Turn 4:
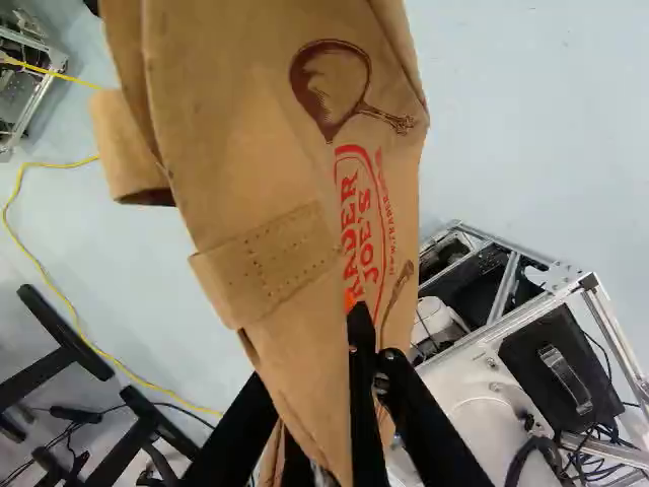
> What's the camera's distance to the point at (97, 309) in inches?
From the lens, the point at (97, 309) is about 43.1 inches away.
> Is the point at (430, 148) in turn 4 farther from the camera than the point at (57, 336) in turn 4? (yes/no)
no
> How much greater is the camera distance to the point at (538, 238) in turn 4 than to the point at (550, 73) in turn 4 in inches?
From the camera, the point at (538, 238) in turn 4 is more distant than the point at (550, 73) in turn 4 by 5.8 inches.
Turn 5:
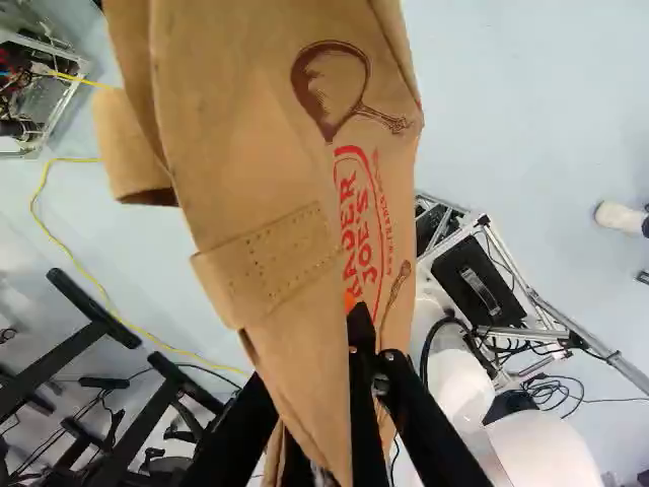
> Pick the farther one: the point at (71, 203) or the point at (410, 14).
Of the point at (71, 203) and the point at (410, 14), the more distant from the viewpoint is the point at (71, 203).
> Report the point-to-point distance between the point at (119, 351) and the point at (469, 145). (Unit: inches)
Measured in 3D, the distance from the point at (119, 351) to the point at (469, 145) is 84.9 inches.
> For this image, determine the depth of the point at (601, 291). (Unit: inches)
The depth of the point at (601, 291) is 48.0 inches.
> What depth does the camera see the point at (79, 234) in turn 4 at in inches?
Measured from the camera, the point at (79, 234) in turn 4 is 38.9 inches away.
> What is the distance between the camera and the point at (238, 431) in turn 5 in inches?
The distance between the camera and the point at (238, 431) in turn 5 comes out to 3.6 inches.
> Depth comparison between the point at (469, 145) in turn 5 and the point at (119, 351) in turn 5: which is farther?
Of the pair the point at (469, 145) in turn 5 and the point at (119, 351) in turn 5, the one farther out is the point at (119, 351) in turn 5.
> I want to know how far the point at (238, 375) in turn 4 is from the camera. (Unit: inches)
The distance between the lens and the point at (238, 375) in turn 4 is 45.0 inches.
